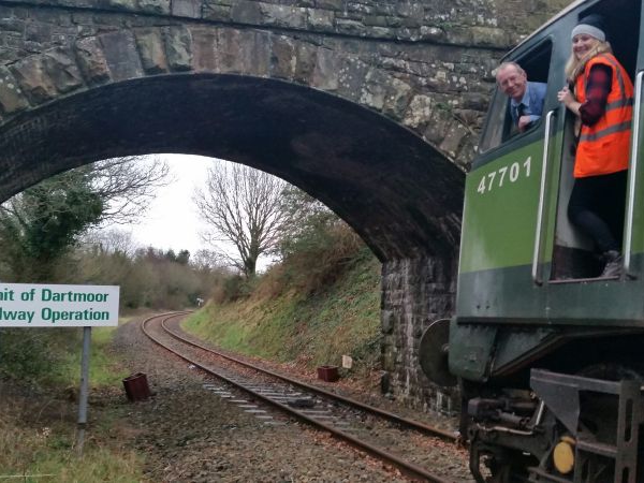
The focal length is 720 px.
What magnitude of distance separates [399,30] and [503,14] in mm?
1428

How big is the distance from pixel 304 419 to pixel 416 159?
4.05 metres

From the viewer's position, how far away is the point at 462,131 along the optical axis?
8.70 meters

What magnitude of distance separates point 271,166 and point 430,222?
10.6 ft

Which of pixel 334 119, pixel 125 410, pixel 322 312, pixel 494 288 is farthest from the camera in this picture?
pixel 322 312

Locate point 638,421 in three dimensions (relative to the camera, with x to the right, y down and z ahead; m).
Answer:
(1.35, 0.77, 3.06)

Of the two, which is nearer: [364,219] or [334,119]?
[334,119]

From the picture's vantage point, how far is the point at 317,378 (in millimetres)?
16775

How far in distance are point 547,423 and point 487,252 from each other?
1160 mm

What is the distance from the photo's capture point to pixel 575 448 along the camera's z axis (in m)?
3.48

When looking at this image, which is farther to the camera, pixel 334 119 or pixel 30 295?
pixel 334 119

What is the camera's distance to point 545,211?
378cm

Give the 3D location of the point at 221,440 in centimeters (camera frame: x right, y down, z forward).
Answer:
(-124, 247, 901)

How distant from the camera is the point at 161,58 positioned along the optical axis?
7933 millimetres

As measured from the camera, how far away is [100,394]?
13679mm

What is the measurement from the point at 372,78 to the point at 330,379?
9123 mm

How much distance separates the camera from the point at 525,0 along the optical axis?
29.7 feet

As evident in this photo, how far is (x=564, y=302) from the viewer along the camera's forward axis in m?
3.51

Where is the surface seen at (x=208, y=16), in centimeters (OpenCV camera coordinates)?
(-125, -249, 807)

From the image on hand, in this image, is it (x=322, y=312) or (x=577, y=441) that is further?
(x=322, y=312)

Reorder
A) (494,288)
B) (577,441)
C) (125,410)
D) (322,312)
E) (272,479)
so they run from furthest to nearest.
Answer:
(322,312) → (125,410) → (272,479) → (494,288) → (577,441)

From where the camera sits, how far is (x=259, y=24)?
8178 millimetres

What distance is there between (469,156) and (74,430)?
5.96m
